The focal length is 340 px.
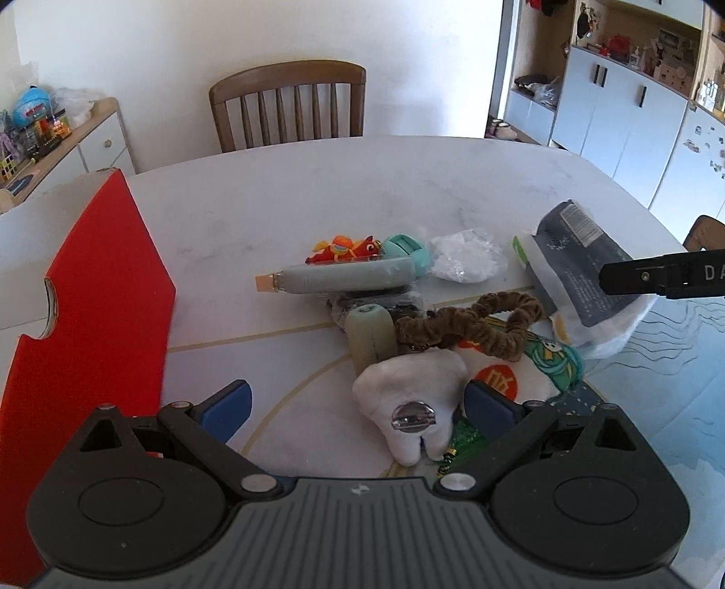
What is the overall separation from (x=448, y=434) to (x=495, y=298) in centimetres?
7.5

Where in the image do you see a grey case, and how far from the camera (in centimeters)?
(345, 279), 19.3 centimeters

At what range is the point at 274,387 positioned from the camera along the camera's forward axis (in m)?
0.187

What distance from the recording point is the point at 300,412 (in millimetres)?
178

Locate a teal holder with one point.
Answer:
[406, 249]

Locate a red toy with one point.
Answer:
(345, 249)

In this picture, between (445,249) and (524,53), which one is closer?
(445,249)

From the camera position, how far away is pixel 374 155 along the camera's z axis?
1.256 ft

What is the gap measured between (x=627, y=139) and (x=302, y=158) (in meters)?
2.146

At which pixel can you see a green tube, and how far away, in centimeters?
[369, 338], 16.1 centimeters

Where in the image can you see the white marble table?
(317, 190)

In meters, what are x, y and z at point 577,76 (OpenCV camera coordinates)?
(1.495, -1.543, 1.570)

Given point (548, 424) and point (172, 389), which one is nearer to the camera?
point (548, 424)

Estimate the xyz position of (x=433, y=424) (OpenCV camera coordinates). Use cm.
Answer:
(3.5, 5.7, 14.8)

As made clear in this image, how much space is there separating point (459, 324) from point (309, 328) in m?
0.103

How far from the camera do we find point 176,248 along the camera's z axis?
0.271 metres

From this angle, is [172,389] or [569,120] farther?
[569,120]

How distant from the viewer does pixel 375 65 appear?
89.9 centimetres

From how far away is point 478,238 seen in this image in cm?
24.0

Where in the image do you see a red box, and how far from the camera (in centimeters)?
(91, 326), 11.8 centimeters

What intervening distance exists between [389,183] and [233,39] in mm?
848

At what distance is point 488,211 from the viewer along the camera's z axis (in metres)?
0.308

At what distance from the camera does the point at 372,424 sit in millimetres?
173
